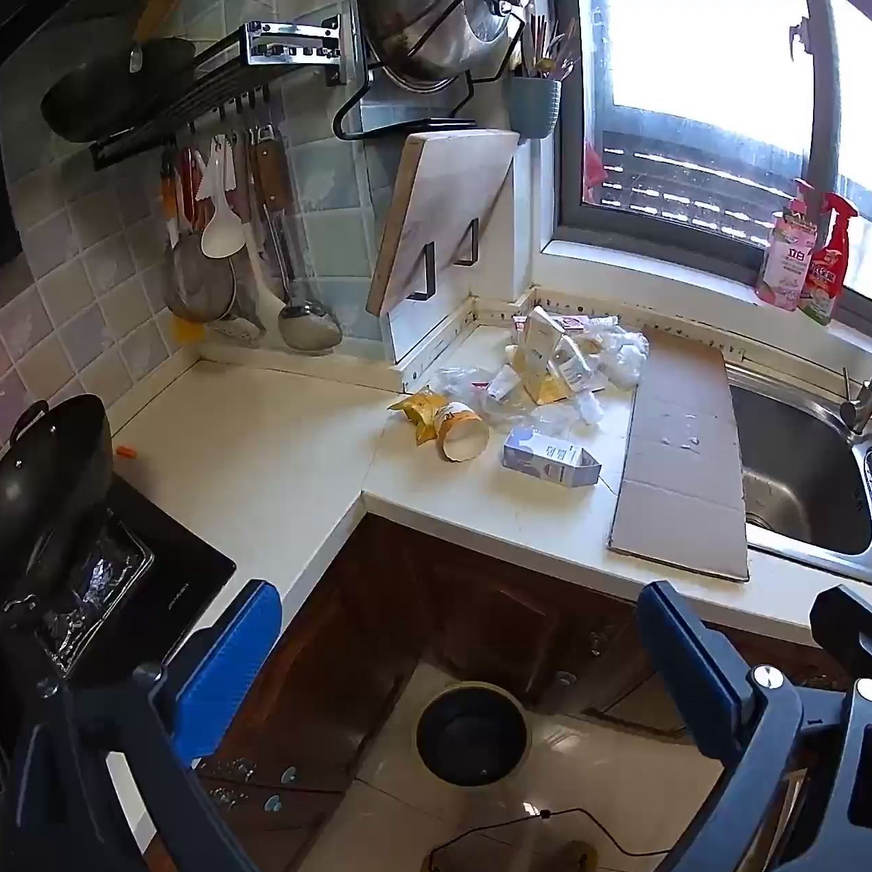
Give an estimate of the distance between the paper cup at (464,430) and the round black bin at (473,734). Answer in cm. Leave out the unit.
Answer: 79.7
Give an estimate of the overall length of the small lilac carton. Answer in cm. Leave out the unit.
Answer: 11.3
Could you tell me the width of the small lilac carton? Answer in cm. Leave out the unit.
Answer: 5.0
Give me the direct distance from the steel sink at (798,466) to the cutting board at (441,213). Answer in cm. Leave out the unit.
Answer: 78.5
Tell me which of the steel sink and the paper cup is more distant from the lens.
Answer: steel sink
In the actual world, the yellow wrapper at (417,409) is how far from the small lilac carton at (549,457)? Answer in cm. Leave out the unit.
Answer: 17.6
